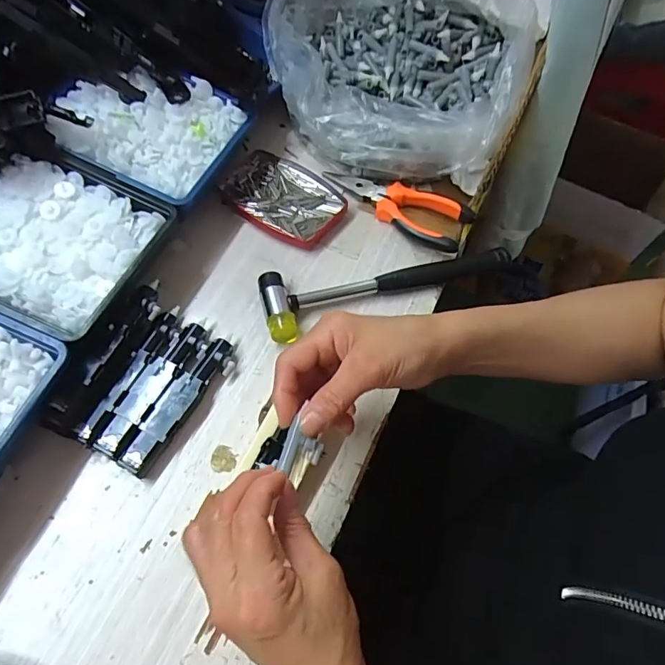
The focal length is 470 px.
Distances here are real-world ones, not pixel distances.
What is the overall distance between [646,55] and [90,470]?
116.3 centimetres

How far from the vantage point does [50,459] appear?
0.346m

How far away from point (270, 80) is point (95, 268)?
0.293m

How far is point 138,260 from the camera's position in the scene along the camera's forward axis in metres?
0.369

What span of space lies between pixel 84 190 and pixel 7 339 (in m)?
0.144

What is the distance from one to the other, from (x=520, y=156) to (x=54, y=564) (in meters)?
0.537

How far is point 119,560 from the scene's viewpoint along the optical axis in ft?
1.043

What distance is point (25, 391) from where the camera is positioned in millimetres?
317

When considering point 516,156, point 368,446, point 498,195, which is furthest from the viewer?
point 498,195

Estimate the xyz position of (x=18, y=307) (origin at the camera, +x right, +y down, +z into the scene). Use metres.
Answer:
(-0.235, -0.019, 0.348)

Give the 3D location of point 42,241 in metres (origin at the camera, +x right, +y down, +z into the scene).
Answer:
(-0.233, -0.073, 0.373)

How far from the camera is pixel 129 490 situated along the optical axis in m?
0.340

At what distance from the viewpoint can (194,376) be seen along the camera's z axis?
364 mm

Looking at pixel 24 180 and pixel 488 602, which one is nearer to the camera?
pixel 488 602

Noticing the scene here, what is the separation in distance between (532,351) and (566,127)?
0.280 metres

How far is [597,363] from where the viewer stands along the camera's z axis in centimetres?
33.3

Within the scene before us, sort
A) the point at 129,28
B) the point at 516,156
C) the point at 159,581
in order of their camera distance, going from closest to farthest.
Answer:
the point at 159,581 → the point at 129,28 → the point at 516,156

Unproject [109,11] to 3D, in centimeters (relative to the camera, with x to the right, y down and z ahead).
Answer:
(-20.3, -29.2, 42.5)

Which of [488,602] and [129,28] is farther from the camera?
[129,28]

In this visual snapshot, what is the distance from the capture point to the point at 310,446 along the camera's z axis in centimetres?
28.3

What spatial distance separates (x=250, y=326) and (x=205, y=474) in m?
0.128

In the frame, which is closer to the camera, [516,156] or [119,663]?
[119,663]

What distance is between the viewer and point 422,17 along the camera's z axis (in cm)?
52.5
